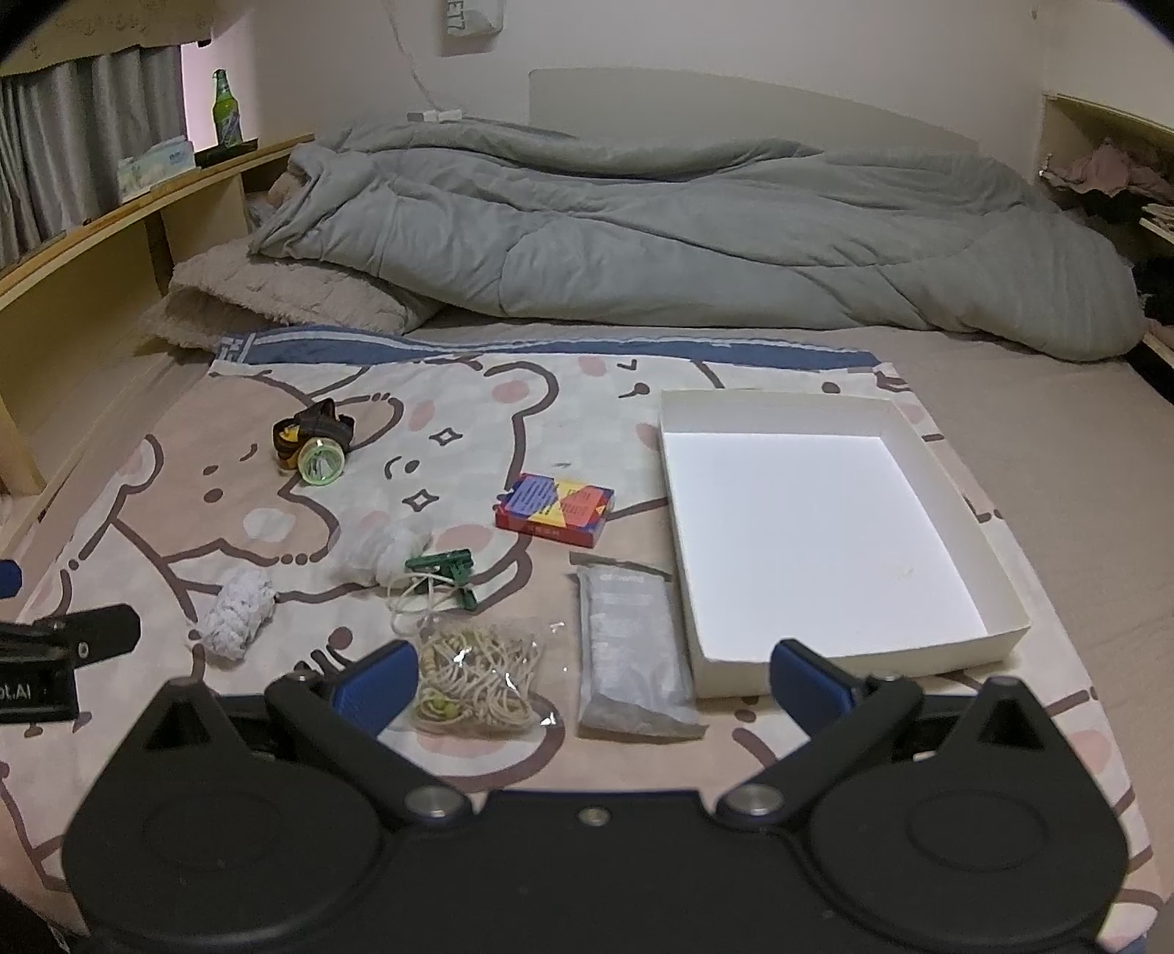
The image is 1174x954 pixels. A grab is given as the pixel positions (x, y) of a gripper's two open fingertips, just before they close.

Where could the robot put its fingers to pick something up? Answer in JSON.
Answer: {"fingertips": [[194, 652], [268, 650]]}

